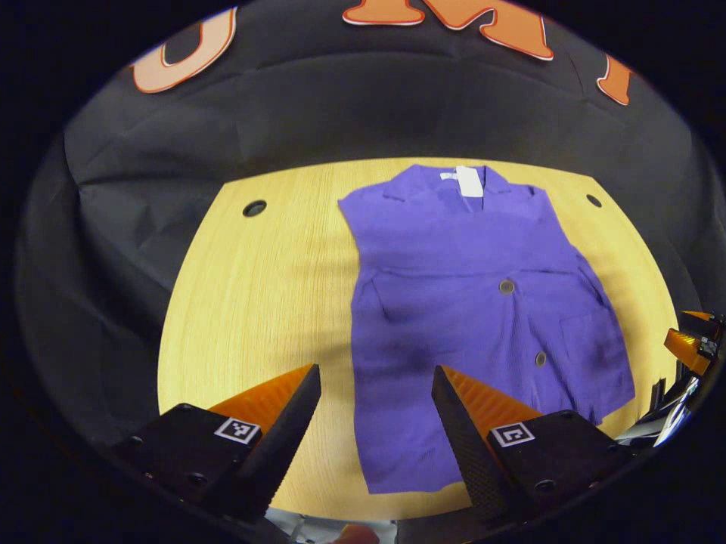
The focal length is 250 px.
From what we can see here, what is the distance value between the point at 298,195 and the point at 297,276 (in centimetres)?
22.8

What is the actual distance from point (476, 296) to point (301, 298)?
0.807 feet

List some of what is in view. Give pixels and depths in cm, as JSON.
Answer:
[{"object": "pale wooden table", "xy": [255, 302], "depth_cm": 34.4}, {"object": "purple button-front garment", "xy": [476, 302], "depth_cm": 29.7}]

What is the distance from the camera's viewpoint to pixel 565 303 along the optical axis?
0.901ft

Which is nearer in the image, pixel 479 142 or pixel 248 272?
pixel 248 272

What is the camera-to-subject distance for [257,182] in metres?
0.522

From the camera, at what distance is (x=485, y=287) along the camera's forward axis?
0.309 meters

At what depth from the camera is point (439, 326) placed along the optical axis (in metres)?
0.285

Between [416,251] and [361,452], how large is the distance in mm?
330

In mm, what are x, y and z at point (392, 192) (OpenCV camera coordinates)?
(54, -173, 436)

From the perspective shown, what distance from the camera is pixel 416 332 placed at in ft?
0.935

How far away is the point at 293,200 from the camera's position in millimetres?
468

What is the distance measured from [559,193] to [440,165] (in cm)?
32.3

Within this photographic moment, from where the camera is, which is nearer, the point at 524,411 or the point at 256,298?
the point at 524,411

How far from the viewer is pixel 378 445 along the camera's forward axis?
8.29 inches

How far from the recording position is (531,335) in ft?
0.843

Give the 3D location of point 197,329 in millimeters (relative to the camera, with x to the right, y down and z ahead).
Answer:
(-273, 103, 320)

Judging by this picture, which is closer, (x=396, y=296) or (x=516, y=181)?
(x=396, y=296)
